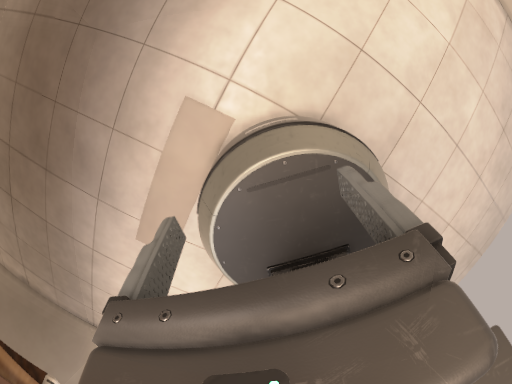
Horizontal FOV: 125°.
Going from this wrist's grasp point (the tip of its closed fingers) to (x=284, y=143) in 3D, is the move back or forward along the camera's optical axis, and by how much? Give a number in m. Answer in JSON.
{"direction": "forward", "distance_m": 0.335}

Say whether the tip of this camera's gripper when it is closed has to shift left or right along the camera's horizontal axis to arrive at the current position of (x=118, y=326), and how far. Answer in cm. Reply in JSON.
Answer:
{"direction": "left", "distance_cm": 4.5}

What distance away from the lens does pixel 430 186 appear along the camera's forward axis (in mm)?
808

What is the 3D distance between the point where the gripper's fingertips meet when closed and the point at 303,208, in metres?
0.395

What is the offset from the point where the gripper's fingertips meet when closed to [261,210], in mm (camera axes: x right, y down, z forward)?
(12, 33, 377)

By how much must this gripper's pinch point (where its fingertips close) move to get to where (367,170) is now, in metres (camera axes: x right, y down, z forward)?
(0.255, -0.058, 0.343)

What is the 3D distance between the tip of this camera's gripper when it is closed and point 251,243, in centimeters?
43.3

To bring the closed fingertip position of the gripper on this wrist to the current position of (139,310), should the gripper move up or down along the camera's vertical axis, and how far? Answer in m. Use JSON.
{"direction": "down", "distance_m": 0.030}

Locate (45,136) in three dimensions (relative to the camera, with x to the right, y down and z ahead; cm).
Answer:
(-84.2, -22.2, 65.4)

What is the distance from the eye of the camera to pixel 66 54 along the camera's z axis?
53.4cm

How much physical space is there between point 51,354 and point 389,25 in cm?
237.7

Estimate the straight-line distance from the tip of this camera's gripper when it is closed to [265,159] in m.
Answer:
0.337

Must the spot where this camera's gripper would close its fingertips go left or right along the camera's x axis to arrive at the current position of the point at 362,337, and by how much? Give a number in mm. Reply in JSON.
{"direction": "right", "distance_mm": 21}

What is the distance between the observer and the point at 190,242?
2.876ft

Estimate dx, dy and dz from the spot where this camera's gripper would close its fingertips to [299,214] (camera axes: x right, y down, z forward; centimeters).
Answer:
(10.1, 4.3, 38.5)

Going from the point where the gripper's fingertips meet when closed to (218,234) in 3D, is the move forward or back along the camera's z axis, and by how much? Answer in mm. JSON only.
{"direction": "forward", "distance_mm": 402}

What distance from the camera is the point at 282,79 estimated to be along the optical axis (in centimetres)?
63.5

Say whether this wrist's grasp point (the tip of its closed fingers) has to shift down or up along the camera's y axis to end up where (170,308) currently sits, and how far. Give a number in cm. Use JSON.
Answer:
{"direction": "down", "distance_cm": 2.6}

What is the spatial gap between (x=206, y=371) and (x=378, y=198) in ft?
0.320

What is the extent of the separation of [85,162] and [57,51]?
449 millimetres
